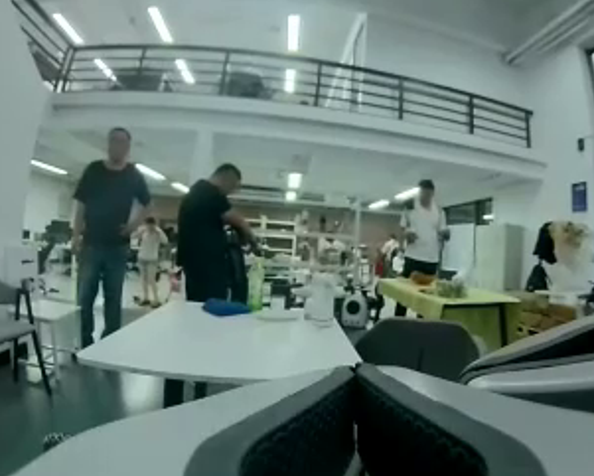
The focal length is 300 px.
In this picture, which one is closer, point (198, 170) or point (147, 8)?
point (198, 170)

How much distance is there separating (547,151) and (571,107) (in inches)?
32.43

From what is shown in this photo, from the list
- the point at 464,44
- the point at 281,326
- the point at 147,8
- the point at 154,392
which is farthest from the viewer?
the point at 147,8

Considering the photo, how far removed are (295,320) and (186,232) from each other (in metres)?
1.34

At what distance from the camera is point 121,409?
5.285 feet

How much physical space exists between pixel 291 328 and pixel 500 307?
1.58 metres

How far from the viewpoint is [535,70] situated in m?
3.85

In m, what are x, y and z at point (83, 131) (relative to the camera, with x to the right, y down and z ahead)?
(-3.105, -1.462, 3.812)

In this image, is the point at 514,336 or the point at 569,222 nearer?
the point at 514,336

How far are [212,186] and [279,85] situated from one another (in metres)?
2.75

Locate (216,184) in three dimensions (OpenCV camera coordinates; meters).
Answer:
(-0.604, -0.389, 2.198)

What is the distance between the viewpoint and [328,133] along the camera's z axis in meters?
3.74

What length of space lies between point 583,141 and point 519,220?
177.7cm

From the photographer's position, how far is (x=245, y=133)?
3.70m

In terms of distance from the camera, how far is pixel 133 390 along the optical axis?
73.04 inches

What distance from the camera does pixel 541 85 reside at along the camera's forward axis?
3.77 meters

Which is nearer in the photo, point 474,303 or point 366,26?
point 474,303

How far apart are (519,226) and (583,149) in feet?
5.69

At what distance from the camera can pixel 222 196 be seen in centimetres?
214.4

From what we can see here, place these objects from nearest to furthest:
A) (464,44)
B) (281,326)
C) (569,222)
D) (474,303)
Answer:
(281,326) < (474,303) < (569,222) < (464,44)

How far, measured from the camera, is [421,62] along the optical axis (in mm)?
4155

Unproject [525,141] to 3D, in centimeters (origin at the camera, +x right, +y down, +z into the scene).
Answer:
(392.1, -167.0, 409.2)

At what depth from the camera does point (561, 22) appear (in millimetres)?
2739
